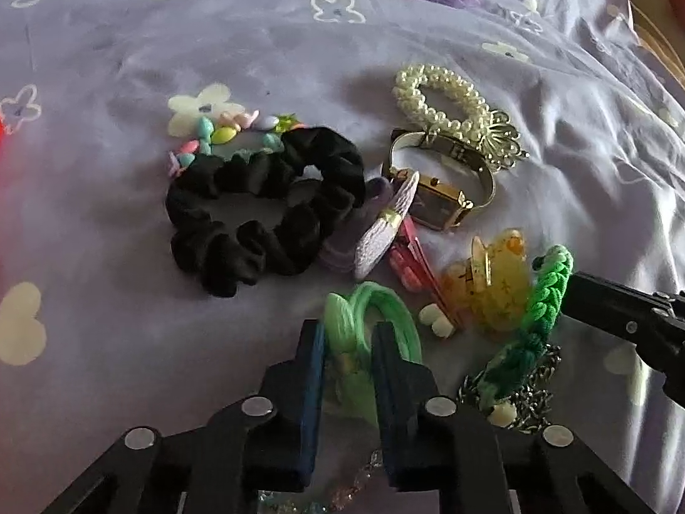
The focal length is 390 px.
<question>Is the 2.1 cm opening of the gripper too small for the black fabric scrunchie seen at [205, 251]? True or false?</question>
<answer>True</answer>
<question>In which direction, left or right, would the black fabric scrunchie seen at [205, 251] need to slide to be horizontally centred in this wrist-camera image?</question>
<answer>Right</answer>
